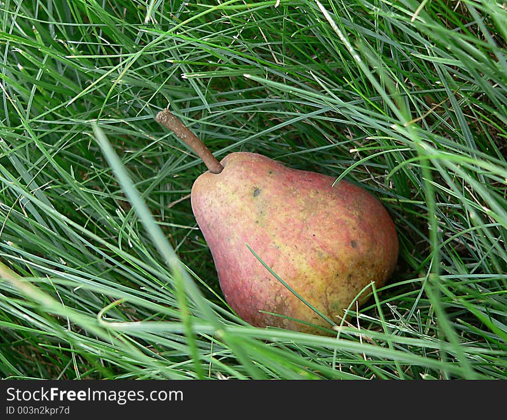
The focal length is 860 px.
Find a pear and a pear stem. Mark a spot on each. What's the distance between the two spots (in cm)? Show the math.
Pear: at (288, 239), depth ≈ 32.0 cm
Pear stem: at (189, 140), depth ≈ 33.1 cm
Gap in the image plane ≈ 5.3 cm
Depth gap = 33.1 - 32.0 = 1.1 cm
Straight-line distance = √(gap in the image plane² + depth gap²) = √(5.3² + 1.1²) = 5.4 cm
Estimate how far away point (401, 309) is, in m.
0.342
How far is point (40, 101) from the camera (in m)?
0.373
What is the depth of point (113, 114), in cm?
38.0
